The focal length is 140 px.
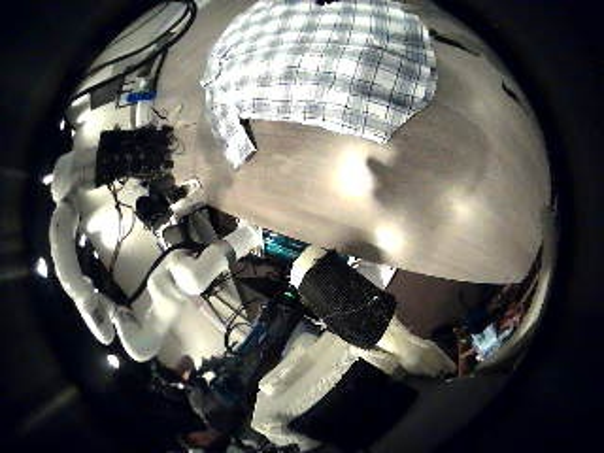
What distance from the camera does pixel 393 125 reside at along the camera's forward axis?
0.510 feet

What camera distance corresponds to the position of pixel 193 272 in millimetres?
326

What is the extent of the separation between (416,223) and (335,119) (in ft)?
0.729

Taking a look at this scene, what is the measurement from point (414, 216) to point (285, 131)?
28.5cm

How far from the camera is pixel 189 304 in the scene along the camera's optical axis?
11.299 ft

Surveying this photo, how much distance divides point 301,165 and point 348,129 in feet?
0.367

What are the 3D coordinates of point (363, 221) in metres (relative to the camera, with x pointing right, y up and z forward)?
(0.127, 0.002, 0.256)

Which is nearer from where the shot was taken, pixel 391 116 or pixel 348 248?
pixel 391 116

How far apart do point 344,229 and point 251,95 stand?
336 mm

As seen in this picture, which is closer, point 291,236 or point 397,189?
point 397,189

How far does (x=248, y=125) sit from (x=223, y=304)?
4.983 m

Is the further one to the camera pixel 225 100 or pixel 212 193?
pixel 212 193

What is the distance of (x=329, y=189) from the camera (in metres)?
0.261

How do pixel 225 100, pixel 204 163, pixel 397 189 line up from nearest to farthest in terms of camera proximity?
pixel 397 189, pixel 225 100, pixel 204 163

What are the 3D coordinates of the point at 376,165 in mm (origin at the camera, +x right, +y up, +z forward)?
(130, 94, 204)

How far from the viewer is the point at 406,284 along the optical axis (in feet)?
3.350

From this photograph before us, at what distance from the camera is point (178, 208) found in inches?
54.28

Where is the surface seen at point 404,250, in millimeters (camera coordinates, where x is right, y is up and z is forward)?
(213, -54, 235)

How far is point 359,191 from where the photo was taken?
0.776 feet

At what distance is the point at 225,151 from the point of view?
1.051 feet

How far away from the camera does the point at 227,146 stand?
0.307m

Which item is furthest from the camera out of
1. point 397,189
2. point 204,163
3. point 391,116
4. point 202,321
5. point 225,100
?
point 202,321

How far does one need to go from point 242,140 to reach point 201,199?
0.364m
